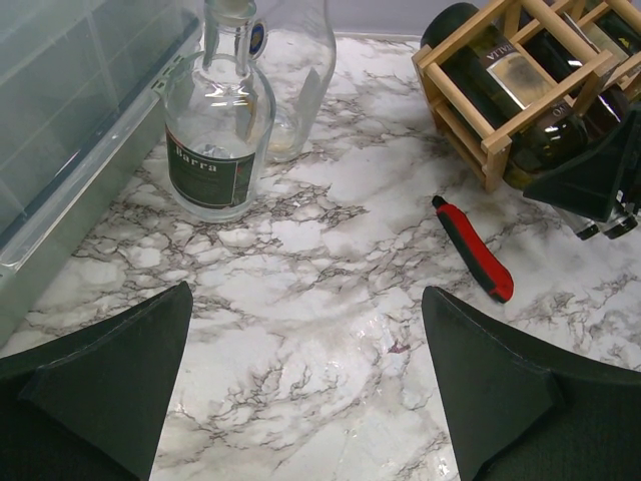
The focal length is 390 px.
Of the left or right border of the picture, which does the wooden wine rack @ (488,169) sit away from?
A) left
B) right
A
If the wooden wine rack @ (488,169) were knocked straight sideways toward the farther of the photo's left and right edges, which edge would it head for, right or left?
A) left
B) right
A
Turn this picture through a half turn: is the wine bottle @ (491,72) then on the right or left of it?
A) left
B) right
A
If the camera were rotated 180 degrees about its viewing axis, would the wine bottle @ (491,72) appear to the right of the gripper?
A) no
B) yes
A
